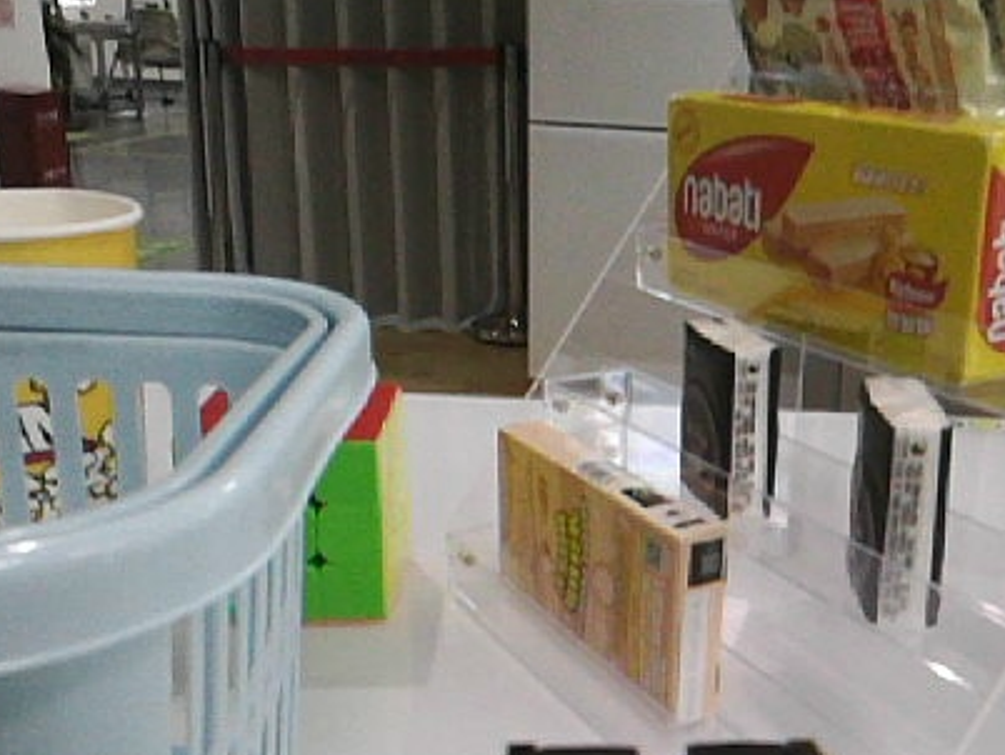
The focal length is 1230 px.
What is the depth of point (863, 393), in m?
0.437
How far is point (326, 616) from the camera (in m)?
0.578
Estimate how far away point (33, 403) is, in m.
0.401
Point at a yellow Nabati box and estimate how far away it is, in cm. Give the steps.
Location: (883, 233)
Edges: (844, 346), (866, 110)
Size in the image = sqrt((866 - 844)^2 + (346 - 110)^2) = 237 px
Real size: about 9.2 cm
Distance = focal length * real size / size in the image = 1230 * 9.2 / 237 = 47.7 cm
